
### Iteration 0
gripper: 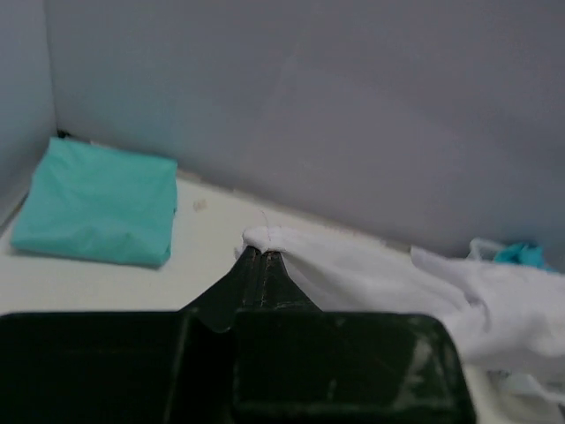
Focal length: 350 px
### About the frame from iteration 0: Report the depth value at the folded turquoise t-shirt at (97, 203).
Its depth is about 569 mm.

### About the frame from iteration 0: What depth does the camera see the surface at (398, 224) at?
It's about 819 mm away.


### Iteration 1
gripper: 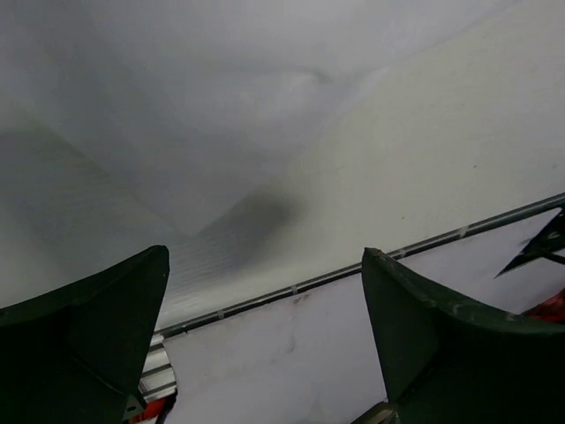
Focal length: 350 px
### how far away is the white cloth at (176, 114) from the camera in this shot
About 127 mm.

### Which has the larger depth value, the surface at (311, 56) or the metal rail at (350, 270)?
The metal rail at (350, 270) is the farther one.

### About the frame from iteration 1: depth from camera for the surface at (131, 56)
It's roughly 108 mm from the lens.

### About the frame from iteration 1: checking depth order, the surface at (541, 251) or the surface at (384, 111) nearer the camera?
The surface at (384, 111) is closer.


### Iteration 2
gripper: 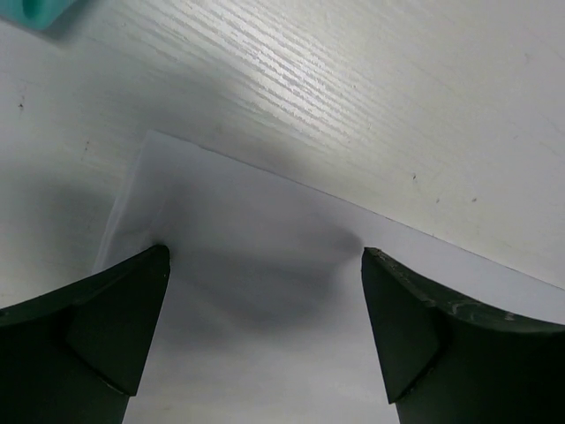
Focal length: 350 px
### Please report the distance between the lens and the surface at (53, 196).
Depth: 137 mm.

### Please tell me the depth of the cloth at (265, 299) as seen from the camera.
It's 170 mm away.

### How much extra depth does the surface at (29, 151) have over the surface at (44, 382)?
The surface at (29, 151) is 57 mm farther back.

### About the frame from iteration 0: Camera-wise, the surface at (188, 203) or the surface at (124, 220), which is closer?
The surface at (124, 220) is nearer.

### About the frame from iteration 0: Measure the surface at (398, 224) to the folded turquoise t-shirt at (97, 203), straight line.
Around 638 mm.


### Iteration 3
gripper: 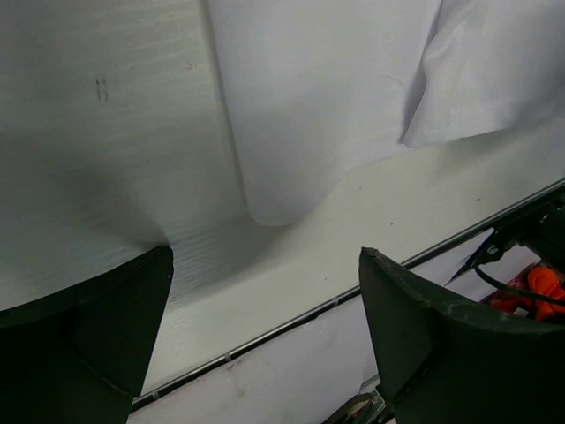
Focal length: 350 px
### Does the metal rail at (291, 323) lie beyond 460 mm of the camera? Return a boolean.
false

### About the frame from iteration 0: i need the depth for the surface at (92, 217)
546 mm or so.

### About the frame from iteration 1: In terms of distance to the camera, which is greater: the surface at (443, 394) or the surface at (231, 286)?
The surface at (231, 286) is farther.

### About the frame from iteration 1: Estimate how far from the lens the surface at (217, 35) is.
Somewhere near 115 mm.

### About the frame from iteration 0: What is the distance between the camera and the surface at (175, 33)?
The surface at (175, 33) sits about 536 mm away.

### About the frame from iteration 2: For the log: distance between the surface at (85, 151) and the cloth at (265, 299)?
That's roughly 102 mm.

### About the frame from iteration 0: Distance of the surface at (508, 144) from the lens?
About 639 mm from the camera.

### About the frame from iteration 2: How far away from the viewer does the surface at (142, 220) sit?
Close to 146 mm.

